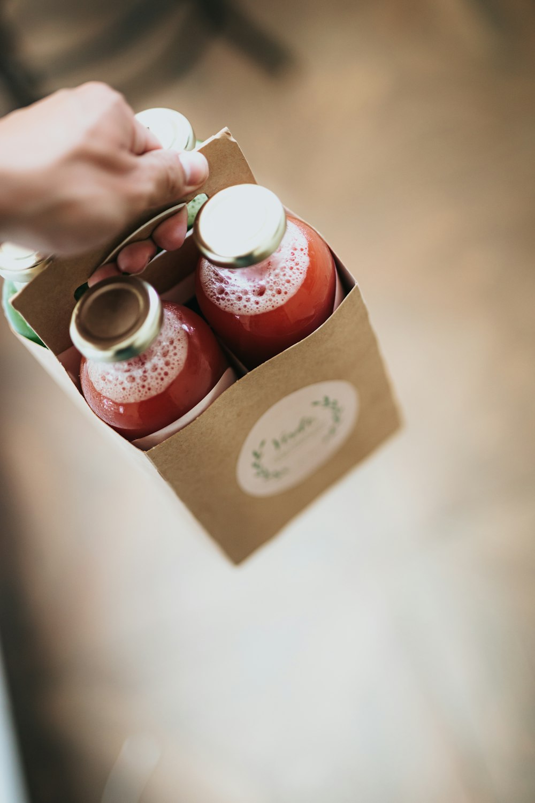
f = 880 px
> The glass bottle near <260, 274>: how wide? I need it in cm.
Looks like 6.6 centimetres.
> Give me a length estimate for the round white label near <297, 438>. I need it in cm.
It measures roughly 8.4 centimetres.
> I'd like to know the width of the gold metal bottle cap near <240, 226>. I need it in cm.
Probably around 4.2 centimetres.
